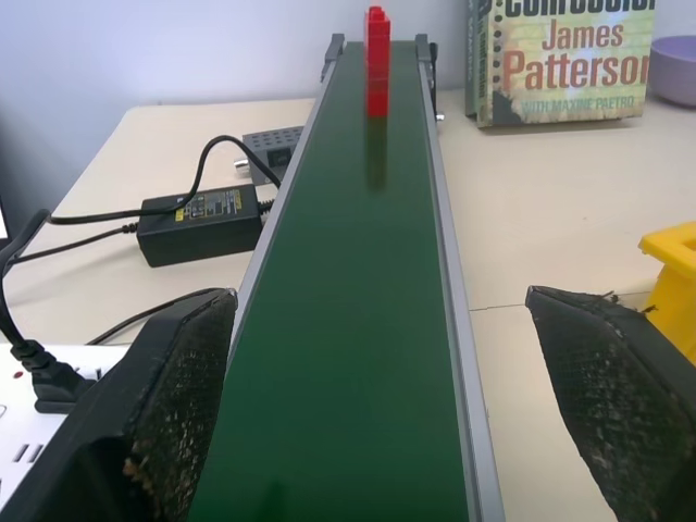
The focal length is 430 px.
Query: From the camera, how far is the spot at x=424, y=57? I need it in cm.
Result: 45.5 centimeters
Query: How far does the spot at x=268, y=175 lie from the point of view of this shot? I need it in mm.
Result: 326 millimeters
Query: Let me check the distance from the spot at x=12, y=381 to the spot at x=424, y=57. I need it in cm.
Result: 44.8 centimeters
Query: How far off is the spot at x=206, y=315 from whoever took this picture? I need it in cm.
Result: 8.2 centimeters
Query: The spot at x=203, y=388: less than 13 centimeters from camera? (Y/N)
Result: Y
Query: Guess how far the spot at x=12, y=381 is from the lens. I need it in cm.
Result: 22.1 centimeters
